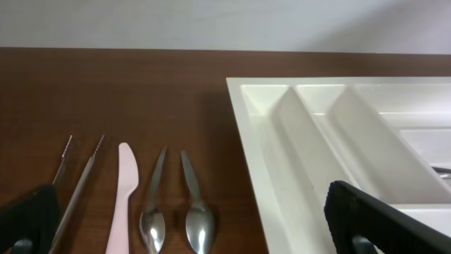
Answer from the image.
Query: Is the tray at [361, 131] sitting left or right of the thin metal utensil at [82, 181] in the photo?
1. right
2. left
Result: 1. right
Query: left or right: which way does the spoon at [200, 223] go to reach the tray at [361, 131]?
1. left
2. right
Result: 2. right
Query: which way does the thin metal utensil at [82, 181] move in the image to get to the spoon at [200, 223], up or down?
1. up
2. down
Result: 2. down
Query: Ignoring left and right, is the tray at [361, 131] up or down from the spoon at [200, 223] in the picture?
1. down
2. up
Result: 2. up
